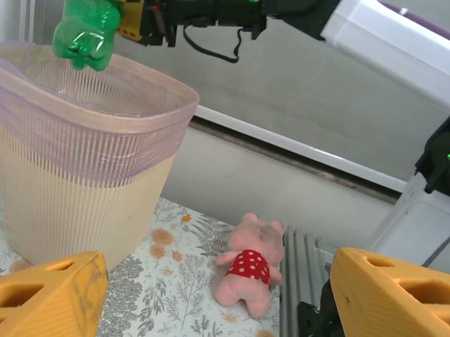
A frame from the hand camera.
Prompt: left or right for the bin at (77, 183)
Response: left

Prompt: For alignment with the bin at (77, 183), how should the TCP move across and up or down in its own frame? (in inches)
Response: left: 6.6 / down: 4.8

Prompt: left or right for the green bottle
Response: left

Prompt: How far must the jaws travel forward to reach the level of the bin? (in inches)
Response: 9.7

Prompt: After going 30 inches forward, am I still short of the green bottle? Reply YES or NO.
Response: NO

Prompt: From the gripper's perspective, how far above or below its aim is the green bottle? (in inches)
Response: up: 1.8

